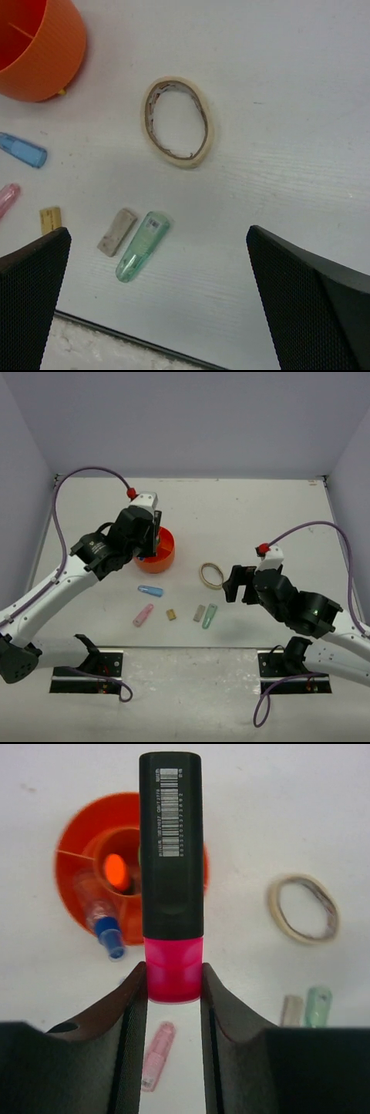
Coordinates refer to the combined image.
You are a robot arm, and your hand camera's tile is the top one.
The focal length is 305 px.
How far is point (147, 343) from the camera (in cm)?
32.2
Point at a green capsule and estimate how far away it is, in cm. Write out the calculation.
Location: (143, 246)
Endpoints: (122, 281), (162, 213)
Size in pixels = √((162 - 122)² + (281 - 213)²) = 79 px
Real size ≈ 8.6 cm
Depth = focal length · real size / size in pixels = 305 · 8.6 / 79 = 33.2 cm
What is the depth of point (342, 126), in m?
0.294
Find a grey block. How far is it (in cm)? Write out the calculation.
Location: (118, 232)
Endpoints: (104, 253), (130, 211)
Size in pixels = √((130 - 104)² + (253 - 211)²) = 49 px
Real size ≈ 5.7 cm
Depth = focal length · real size / size in pixels = 305 · 5.7 / 49 = 35.5 cm
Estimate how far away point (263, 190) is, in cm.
30.9
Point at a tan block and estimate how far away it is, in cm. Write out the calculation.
Location: (50, 219)
Endpoints: (40, 221), (61, 219)
Size in pixels = √((61 - 40)² + (221 - 219)²) = 21 px
Real size ≈ 2.6 cm
Depth = focal length · real size / size in pixels = 305 · 2.6 / 21 = 37.8 cm
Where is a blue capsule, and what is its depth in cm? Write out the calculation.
Location: (20, 150)
Endpoints: (16, 158), (24, 139)
Size in pixels = √((24 - 16)² + (158 - 139)²) = 21 px
Real size ≈ 2.7 cm
Depth = focal length · real size / size in pixels = 305 · 2.7 / 21 = 39.2 cm
